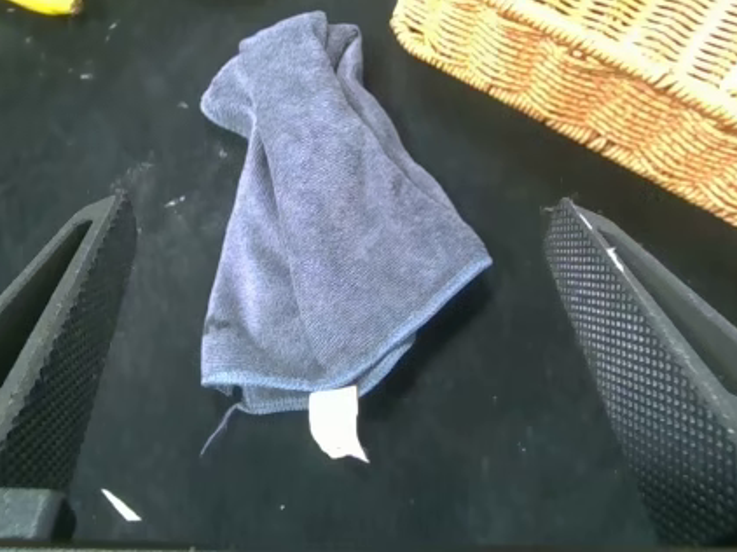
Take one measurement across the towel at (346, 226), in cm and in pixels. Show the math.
Real span ≈ 20.8 cm
Endpoints: (346, 25), (346, 455)
Span in pixels = 455 − 25 = 430 px
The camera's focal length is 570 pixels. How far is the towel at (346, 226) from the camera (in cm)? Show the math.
Distance = focal length × real span ÷ span in pixels = 570 × 20.8 ÷ 430 = 27.6 cm
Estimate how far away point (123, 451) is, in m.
0.266
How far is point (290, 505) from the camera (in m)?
0.249
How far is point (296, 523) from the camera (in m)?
0.246
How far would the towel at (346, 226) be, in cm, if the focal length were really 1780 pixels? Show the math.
Distance = focal length × real span ÷ span in pixels = 1780 × 20.8 ÷ 430 = 86.1 cm
